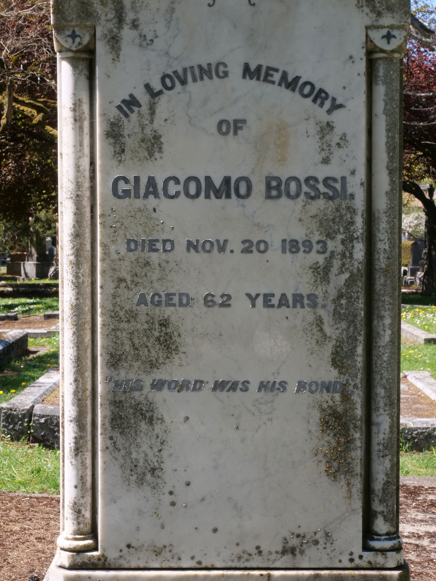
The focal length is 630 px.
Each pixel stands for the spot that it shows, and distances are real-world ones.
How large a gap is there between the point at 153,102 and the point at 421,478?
11.0 feet

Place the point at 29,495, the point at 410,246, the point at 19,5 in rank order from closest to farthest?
the point at 29,495 < the point at 19,5 < the point at 410,246

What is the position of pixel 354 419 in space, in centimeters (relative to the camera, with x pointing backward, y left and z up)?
(-252, -55, -52)

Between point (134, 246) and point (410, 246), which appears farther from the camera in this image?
point (410, 246)

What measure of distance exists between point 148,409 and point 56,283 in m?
21.2

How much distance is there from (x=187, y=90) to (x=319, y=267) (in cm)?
87

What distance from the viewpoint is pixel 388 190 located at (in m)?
2.53

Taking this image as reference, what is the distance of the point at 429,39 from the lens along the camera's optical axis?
10503mm

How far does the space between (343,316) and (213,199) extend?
27.5 inches

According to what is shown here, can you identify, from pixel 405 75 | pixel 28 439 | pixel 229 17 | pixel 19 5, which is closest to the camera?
pixel 229 17

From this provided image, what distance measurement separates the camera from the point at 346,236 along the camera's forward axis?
8.20 ft

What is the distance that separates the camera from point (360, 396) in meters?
2.52

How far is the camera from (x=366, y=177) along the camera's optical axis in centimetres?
254

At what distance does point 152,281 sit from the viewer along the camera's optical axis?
2.51 metres

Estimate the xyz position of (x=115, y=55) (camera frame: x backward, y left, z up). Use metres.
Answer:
(-2.48, 0.40, 0.93)

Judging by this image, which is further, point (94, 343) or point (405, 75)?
point (405, 75)

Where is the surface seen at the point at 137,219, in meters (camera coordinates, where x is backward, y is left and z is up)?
(-2.50, 0.32, 0.28)

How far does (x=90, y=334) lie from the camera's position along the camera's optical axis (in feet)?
8.32

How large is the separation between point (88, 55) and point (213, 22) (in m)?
0.51

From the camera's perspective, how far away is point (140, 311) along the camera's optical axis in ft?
8.24

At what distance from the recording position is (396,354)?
257 cm

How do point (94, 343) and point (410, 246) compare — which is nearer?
point (94, 343)

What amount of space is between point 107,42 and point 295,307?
128 centimetres
